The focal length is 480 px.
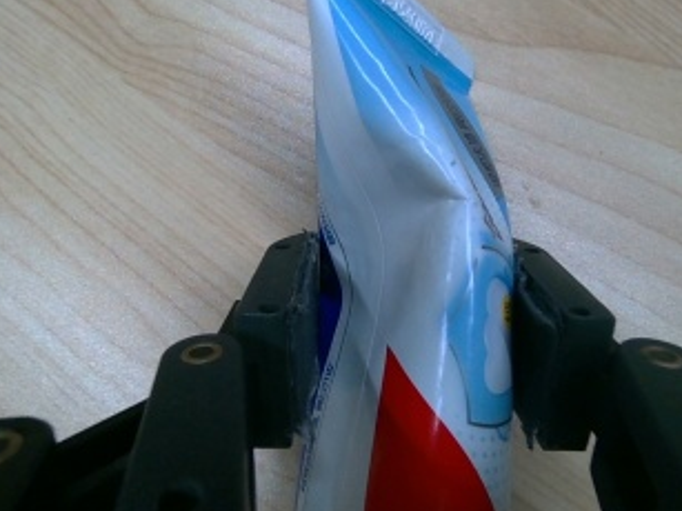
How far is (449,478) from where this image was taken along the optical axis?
0.201ft

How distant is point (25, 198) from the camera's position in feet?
0.387

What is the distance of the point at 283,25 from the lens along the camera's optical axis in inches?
4.96

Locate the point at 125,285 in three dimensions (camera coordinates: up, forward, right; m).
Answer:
(-0.007, 0.114, -0.050)

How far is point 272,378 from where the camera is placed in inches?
2.82

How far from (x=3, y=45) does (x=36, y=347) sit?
77mm

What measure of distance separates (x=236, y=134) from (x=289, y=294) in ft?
0.200

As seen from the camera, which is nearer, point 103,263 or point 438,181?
point 438,181

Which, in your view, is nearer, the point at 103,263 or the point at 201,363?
the point at 201,363

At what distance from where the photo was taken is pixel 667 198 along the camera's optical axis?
0.382ft

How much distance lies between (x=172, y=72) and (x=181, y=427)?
9.8cm

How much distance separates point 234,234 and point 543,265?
0.227ft

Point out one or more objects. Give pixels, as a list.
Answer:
- white toothpaste tube (416,247)

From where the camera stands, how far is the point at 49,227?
0.117 metres

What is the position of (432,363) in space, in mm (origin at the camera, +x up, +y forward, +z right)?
(-14, 64, 12)

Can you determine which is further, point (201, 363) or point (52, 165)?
point (52, 165)

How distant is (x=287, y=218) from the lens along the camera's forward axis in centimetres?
11.6

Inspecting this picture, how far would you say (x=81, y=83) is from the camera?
4.86 inches
